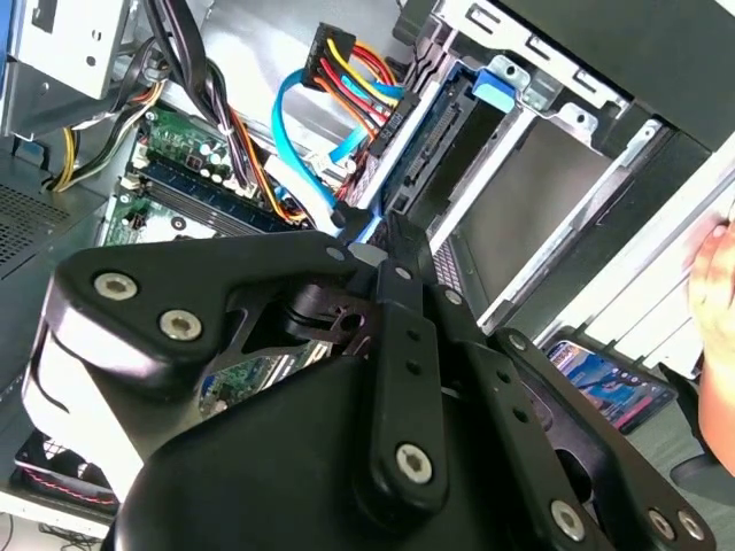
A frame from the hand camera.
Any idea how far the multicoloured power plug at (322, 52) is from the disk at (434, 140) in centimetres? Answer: 5.8
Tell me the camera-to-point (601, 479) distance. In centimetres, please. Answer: 9.3
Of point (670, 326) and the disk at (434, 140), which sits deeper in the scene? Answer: point (670, 326)
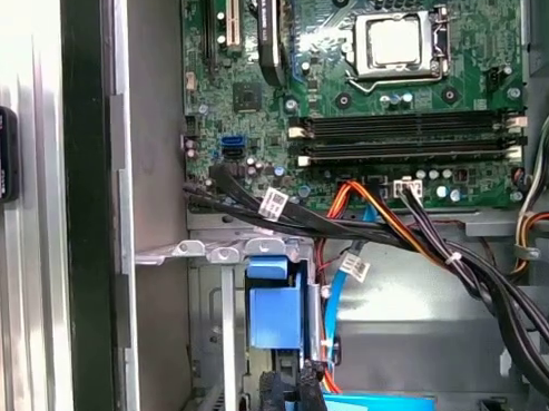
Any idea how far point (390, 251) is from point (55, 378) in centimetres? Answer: 30.0
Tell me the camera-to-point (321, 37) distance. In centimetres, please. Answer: 32.8
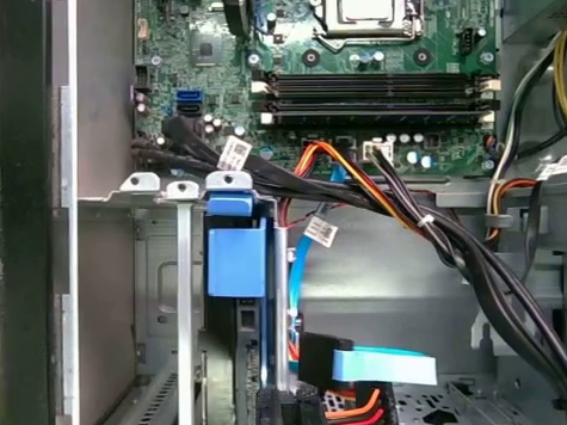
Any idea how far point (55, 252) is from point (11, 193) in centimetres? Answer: 2.5
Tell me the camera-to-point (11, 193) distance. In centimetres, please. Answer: 16.0
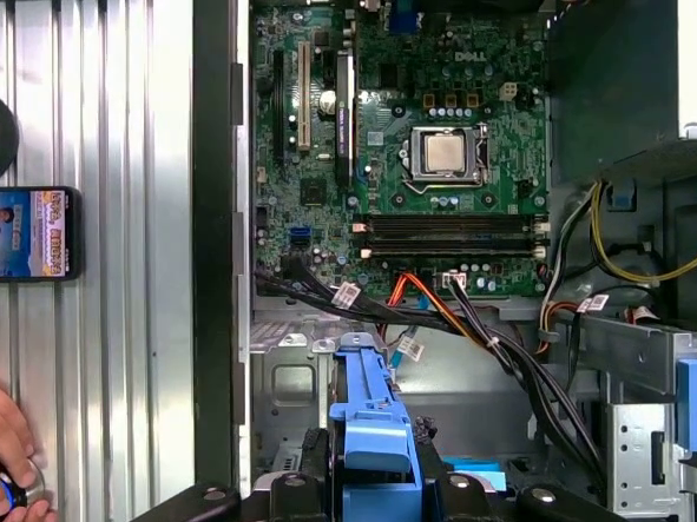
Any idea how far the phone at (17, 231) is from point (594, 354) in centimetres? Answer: 46.2
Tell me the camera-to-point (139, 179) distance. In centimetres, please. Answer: 40.0
